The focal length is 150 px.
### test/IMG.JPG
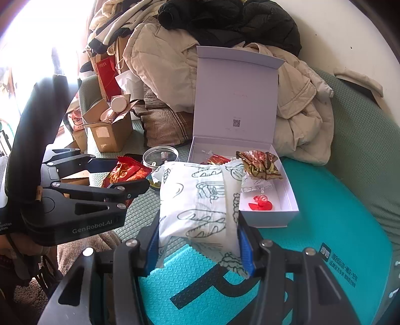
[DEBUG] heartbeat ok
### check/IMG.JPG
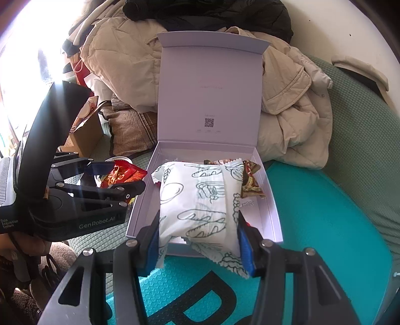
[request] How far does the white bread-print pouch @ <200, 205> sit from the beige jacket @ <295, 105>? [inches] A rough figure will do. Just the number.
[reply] 16
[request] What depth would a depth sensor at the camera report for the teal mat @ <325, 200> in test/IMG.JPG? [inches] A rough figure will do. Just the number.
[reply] 13
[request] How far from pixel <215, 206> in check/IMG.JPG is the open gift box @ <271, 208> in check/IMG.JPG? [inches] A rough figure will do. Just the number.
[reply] 7
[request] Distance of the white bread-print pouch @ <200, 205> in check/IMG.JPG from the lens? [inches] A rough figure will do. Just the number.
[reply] 4
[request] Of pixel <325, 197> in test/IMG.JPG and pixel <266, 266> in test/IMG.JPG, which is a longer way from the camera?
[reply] pixel <325, 197> in test/IMG.JPG
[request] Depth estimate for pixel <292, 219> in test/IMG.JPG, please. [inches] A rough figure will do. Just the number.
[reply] 11
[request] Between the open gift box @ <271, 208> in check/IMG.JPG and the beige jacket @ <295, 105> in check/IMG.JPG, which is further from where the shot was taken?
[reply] beige jacket
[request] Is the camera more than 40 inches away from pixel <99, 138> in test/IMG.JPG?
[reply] no
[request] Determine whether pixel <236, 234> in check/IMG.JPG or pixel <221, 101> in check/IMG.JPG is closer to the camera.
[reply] pixel <236, 234> in check/IMG.JPG
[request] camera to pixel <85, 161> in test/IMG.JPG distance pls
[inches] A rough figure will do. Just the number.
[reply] 6
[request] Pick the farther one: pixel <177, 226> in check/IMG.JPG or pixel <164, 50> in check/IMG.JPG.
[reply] pixel <164, 50> in check/IMG.JPG
